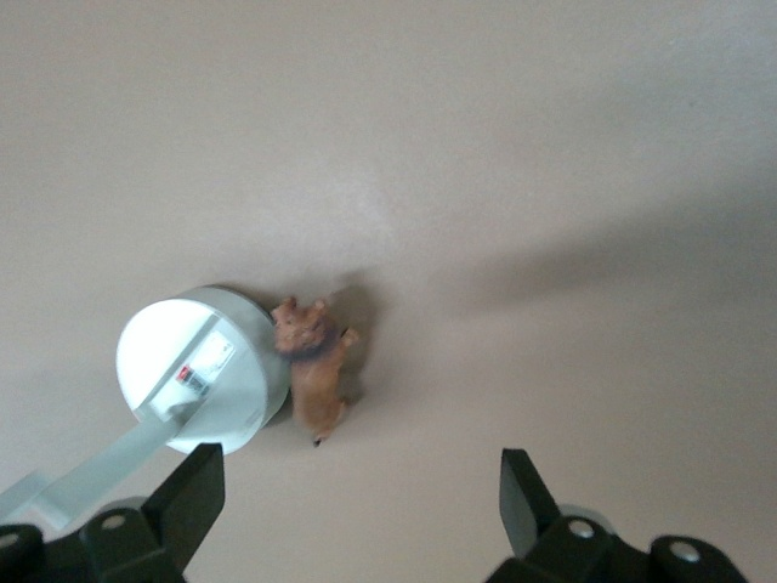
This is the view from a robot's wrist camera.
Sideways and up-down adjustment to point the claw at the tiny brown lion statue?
0.036 meters left, 0.030 meters up.

